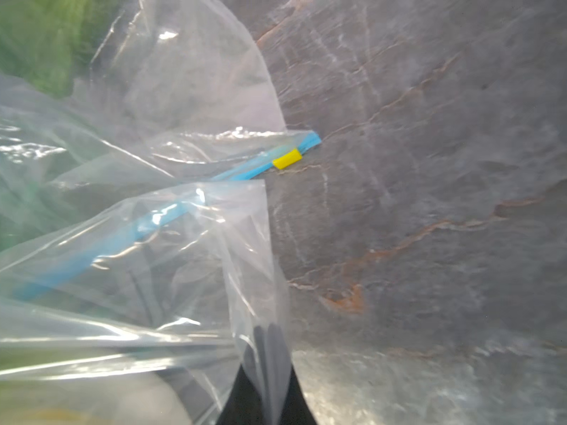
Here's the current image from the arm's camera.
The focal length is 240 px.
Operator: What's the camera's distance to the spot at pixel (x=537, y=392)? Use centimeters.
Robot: ~9.7 cm
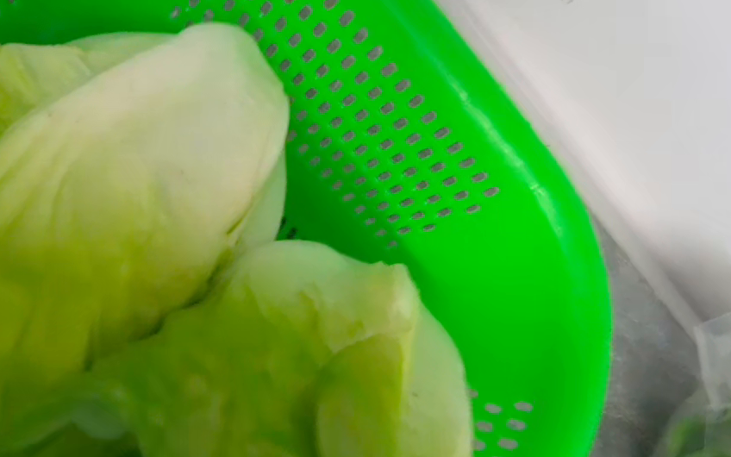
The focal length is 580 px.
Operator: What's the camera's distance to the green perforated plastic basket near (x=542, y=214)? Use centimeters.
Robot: ~22.1 cm
